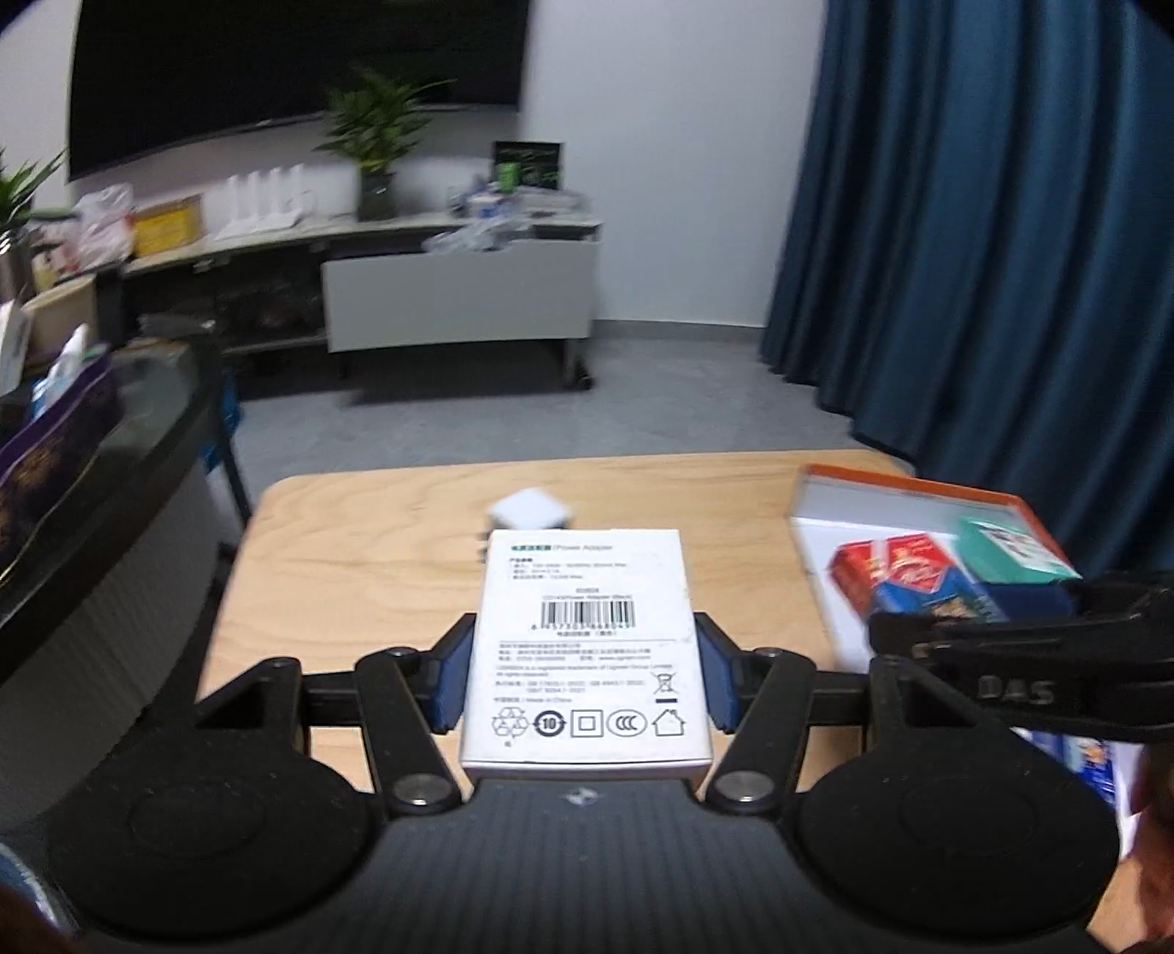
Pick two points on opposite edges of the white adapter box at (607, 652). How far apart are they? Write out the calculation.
Actual span ≈ 5.0 cm
Opposite edges: (472, 653), (699, 652)
Span in the image = √((699 − 472)² + (653 − 652)²) = 227 px
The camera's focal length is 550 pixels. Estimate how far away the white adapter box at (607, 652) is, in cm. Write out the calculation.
Depth = focal length × actual span ÷ span in the image = 550 × 5.0 ÷ 227 = 12.1 cm
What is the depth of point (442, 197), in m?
1.18
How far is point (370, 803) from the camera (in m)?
0.06
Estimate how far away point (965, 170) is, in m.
0.79
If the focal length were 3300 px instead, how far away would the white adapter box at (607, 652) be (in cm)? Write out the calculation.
Depth = focal length × actual span ÷ span in the image = 3300 × 5.0 ÷ 227 = 72.7 cm
